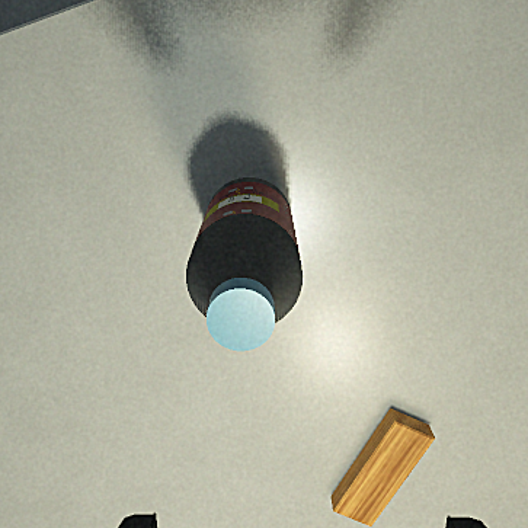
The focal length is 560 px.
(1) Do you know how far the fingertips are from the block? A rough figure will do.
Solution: 34 cm
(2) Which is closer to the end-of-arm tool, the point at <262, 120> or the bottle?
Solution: the bottle
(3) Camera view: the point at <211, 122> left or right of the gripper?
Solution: left
